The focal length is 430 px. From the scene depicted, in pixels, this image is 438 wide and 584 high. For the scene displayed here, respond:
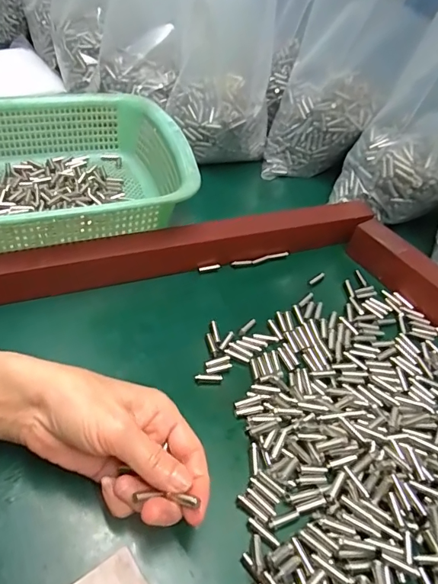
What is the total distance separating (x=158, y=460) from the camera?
0.245 meters

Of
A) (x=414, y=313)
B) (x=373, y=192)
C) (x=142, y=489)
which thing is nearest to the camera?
(x=142, y=489)

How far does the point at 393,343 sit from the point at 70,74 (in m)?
0.575

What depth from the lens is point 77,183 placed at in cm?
46.3

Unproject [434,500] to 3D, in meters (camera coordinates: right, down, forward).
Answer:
(0.134, 0.129, 0.306)

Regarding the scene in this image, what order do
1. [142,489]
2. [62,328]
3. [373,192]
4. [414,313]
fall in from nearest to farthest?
[142,489] < [62,328] < [414,313] < [373,192]

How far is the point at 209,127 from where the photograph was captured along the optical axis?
0.494m

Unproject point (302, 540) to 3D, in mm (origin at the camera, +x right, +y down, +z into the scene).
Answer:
(47, 145, 279)

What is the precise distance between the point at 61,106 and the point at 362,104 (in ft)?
1.152

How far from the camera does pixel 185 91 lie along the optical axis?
1.648 ft

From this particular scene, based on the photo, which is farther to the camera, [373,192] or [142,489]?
[373,192]

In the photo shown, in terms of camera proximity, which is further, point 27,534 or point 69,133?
point 69,133

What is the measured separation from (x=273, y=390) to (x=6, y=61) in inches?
26.33

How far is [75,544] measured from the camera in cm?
25.8

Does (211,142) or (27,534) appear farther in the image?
(211,142)

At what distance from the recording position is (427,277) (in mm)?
417

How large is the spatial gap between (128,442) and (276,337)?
0.175m

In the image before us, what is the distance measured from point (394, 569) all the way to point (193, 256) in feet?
0.860

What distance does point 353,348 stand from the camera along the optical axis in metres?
0.385

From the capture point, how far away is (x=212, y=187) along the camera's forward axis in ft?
1.858

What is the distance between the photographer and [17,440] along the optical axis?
256 mm

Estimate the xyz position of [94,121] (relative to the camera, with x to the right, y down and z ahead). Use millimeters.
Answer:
(-150, -207, 492)

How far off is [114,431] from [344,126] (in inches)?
16.66
